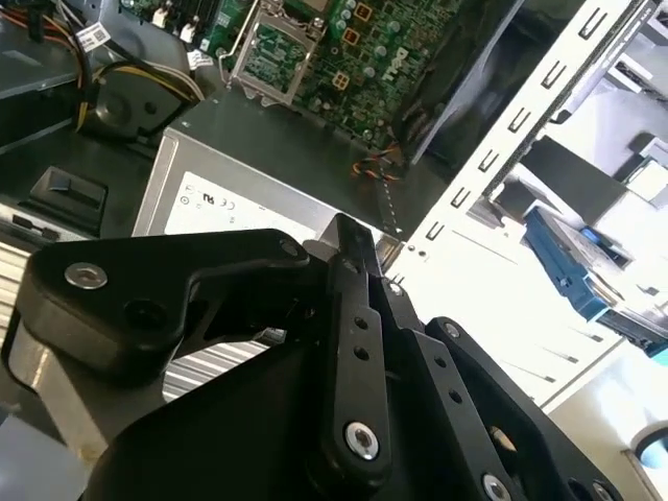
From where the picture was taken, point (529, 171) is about 37.0 cm away.
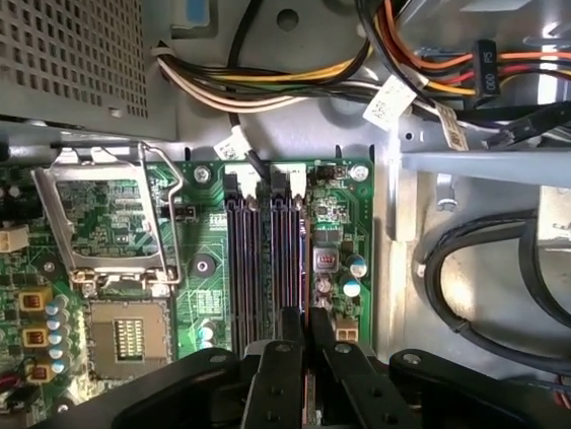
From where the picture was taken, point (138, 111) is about 14.1 cm away.
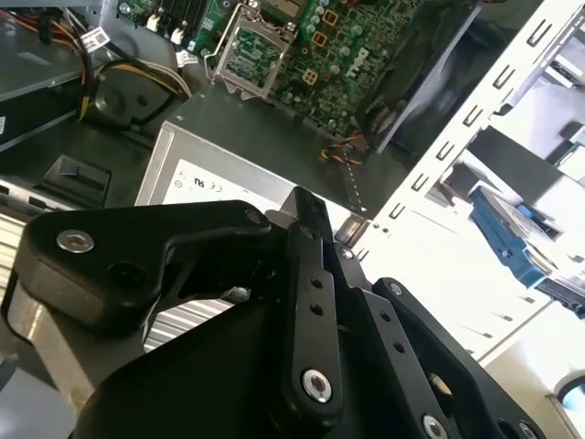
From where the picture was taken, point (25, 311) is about 7.0 cm away.
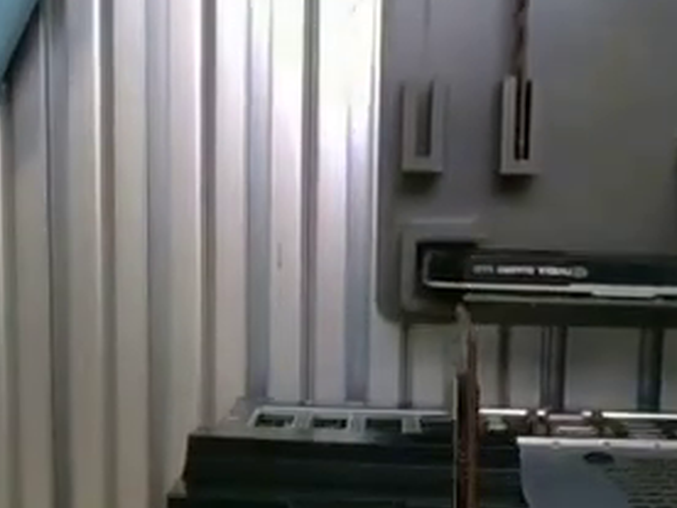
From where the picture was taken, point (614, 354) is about 38.4 cm away.
